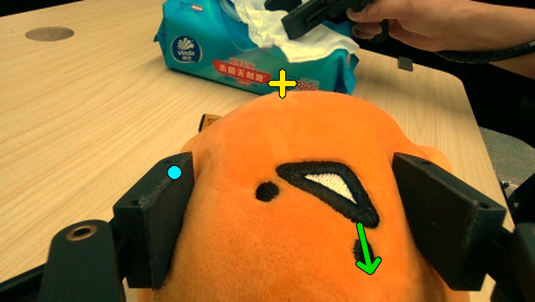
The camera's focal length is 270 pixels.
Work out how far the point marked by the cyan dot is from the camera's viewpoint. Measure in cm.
7.7 centimeters
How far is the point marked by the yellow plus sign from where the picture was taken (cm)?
27.2 centimeters
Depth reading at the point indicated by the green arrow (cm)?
6.7 centimeters
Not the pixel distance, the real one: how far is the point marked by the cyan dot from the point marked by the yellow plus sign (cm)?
21.3 centimeters
